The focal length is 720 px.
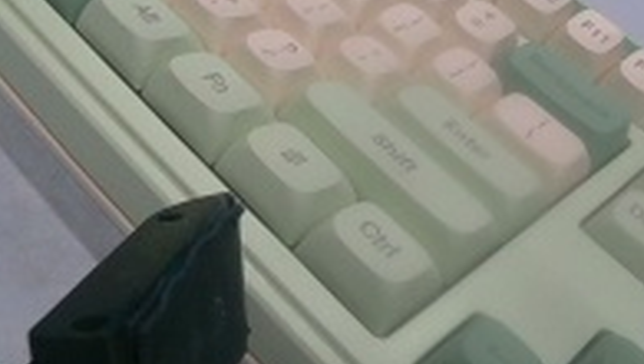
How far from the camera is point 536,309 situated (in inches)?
5.29

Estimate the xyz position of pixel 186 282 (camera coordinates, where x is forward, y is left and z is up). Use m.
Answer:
(0.078, 0.014, -0.011)

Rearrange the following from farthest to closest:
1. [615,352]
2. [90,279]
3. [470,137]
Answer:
[470,137]
[615,352]
[90,279]

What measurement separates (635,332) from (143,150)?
0.103m

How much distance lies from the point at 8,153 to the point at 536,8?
135 millimetres

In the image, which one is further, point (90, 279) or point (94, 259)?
point (94, 259)

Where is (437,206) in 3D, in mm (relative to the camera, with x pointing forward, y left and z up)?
(137, -23, -5)

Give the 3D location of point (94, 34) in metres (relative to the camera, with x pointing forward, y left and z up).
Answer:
(0.158, 0.046, 0.030)

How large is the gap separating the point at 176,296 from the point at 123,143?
74 millimetres

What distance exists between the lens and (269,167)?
13.5cm

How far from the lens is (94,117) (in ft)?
0.481

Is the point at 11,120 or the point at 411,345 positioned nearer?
the point at 411,345

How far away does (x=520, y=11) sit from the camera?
0.196m

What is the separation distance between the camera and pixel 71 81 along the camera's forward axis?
152mm

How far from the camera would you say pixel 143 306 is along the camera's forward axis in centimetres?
7.0

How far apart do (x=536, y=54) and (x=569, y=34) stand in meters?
0.017

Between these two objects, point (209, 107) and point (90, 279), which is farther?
point (209, 107)

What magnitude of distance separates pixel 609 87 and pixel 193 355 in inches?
5.76

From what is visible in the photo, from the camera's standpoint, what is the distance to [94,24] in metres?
0.158

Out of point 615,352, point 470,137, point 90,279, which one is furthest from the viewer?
point 470,137

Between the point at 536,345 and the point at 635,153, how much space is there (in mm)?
71

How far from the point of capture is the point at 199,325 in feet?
0.265

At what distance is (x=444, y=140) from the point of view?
0.499 ft
